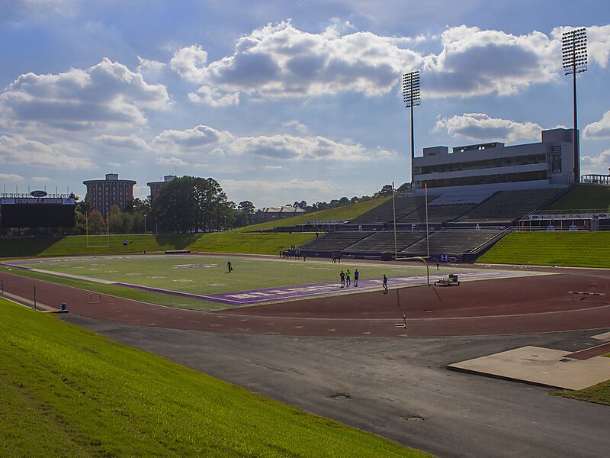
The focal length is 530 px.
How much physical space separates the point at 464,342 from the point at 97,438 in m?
20.3

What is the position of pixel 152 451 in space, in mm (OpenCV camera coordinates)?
(-2598, 3796, 9133)

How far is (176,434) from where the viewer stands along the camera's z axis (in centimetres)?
1007

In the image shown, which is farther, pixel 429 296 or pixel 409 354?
pixel 429 296

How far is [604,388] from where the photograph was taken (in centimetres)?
1803

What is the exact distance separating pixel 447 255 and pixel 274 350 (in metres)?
57.4

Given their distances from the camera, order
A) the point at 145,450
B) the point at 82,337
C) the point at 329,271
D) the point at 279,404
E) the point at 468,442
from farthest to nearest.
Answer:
the point at 329,271 → the point at 82,337 → the point at 279,404 → the point at 468,442 → the point at 145,450

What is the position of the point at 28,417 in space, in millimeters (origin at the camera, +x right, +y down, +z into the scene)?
(-4886, 3336, 9453)

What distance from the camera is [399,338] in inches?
1074

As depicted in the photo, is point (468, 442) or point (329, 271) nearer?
point (468, 442)

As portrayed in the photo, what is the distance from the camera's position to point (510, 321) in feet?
102

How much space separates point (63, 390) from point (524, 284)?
4477 centimetres

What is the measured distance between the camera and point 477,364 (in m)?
21.5

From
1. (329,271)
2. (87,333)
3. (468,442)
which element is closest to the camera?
(468,442)

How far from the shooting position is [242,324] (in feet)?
106

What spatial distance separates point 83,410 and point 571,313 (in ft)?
102

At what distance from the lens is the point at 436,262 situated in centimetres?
7306

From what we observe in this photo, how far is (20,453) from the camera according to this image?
8289mm

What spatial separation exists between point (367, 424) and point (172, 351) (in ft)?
41.0

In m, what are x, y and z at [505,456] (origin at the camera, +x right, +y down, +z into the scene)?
(4.87, 5.49, 12.95)

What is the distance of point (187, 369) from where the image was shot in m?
20.1

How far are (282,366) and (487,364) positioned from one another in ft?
27.2

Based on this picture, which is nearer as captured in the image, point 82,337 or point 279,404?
point 279,404
